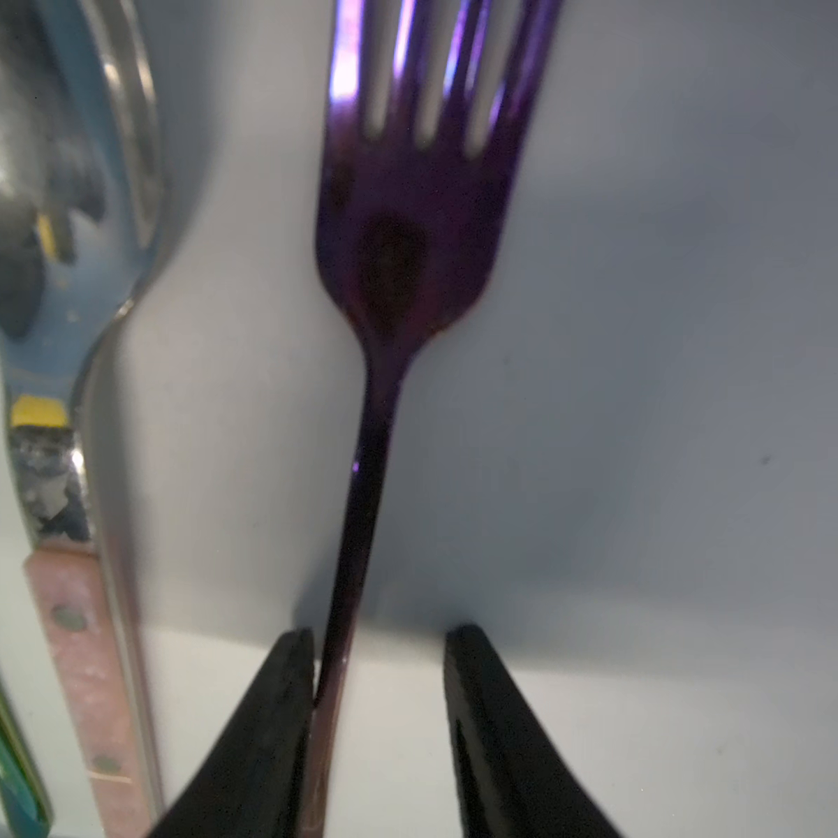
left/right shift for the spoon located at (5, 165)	1.7 inches to the left
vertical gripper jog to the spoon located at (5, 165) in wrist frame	3.4 inches up
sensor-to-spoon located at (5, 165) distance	2.1 inches
